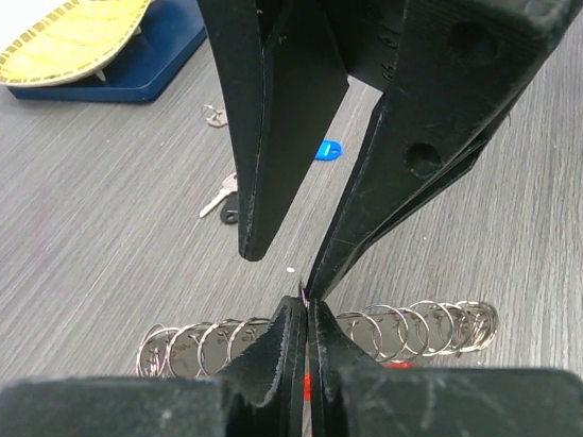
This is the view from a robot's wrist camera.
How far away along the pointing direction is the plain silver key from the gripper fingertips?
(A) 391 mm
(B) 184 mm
(B) 184 mm
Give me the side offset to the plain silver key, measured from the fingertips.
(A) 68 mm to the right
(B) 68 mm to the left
(B) 68 mm to the left
